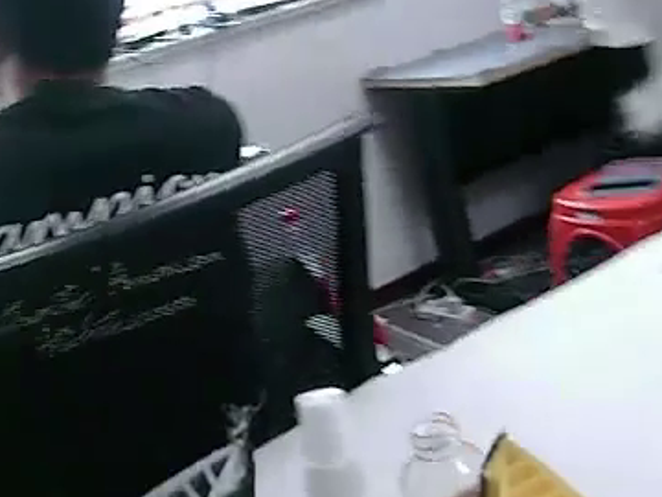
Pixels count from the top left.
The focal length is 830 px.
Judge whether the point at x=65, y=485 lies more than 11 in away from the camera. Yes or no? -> Yes
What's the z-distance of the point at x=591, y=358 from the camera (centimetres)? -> 57.1
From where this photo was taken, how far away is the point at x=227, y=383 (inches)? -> 28.6
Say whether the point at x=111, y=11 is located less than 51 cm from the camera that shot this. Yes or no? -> No
